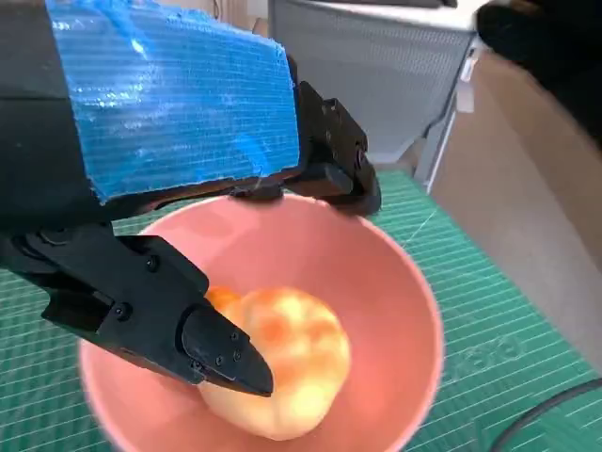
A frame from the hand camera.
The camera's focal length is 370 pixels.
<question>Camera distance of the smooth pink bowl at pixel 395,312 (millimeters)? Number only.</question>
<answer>254</answer>
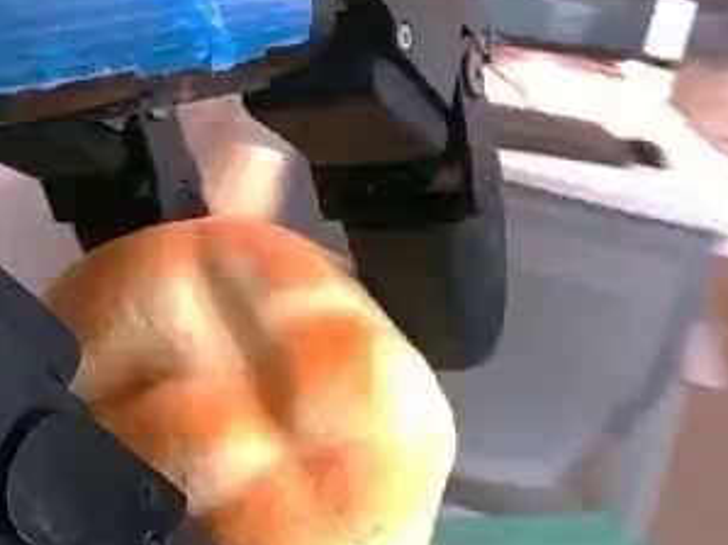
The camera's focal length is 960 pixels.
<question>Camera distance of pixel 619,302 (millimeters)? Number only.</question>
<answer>1043</answer>
